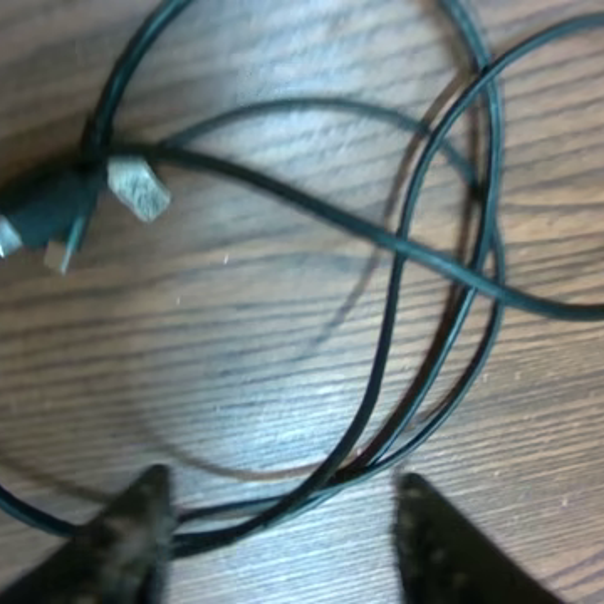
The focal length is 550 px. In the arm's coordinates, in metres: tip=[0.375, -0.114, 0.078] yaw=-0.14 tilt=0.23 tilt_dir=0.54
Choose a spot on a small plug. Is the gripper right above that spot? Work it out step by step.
Small plug: pixel (46, 203)
Spot straight below the gripper: (241, 326)
Offset right in the image ~ -0.050 m
Offset up in the image ~ 0.044 m
Image right, in the arm's axes = (cos(yaw), sin(yaw)) = (cos(-0.14), sin(-0.14)) = (0.990, -0.140)
Image up, in the arm's axes = (-sin(yaw), cos(yaw)) = (0.140, 0.990)
Move = offset right * image right + offset up * image up = -0.050 * (0.990, -0.140) + 0.044 * (0.140, 0.990) = (-0.043, 0.051) m
Target = tip + move = (0.375, -0.114) + (-0.043, 0.051) = (0.332, -0.063) m
Distance to move = sqrt((-0.043)**2 + 0.051**2) = 0.067 m
Lined up (within 0.02 m)? 0.067 >= 0.02, so no
